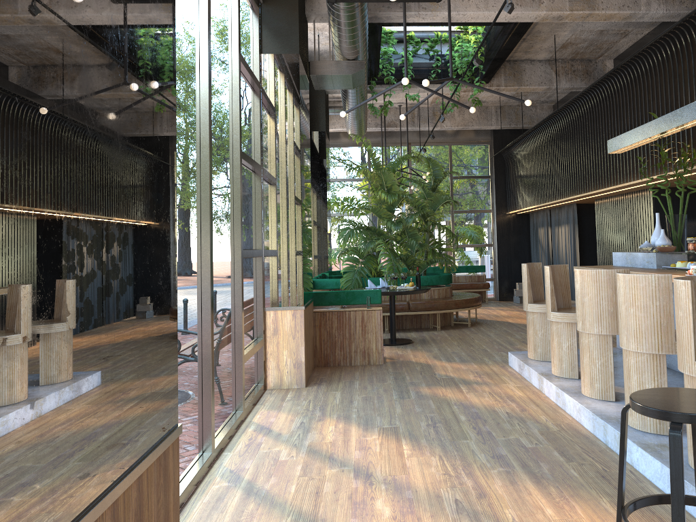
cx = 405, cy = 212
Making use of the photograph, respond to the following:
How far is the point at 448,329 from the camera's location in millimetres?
9588

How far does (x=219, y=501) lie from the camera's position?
10.6ft

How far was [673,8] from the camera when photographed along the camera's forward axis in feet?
23.1

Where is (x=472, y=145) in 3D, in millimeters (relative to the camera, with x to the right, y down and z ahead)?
(1590, -1620, 14456)

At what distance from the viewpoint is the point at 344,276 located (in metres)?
9.67

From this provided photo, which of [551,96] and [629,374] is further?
[551,96]

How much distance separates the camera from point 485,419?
4.58 meters

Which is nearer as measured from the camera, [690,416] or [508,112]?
[690,416]

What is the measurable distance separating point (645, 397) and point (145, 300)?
1892 mm

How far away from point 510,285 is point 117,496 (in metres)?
13.1

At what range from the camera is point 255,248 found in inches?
227

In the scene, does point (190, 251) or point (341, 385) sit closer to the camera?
point (190, 251)

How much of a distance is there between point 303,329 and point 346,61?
3118 millimetres

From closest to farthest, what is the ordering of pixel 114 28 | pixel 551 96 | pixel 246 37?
pixel 114 28 < pixel 246 37 < pixel 551 96

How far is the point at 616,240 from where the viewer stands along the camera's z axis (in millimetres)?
9290

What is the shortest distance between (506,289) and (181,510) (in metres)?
11.5

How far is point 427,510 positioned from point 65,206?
2486 mm

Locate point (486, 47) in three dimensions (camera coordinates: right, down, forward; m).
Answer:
(1.15, -2.35, 8.56)

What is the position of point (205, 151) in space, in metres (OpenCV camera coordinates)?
(-1.29, -0.40, 3.90)

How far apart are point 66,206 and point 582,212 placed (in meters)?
10.7

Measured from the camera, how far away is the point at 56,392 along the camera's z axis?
119 centimetres

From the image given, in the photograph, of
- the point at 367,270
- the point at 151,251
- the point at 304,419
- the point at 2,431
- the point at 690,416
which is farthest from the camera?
the point at 367,270

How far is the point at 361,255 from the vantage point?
10.1 m
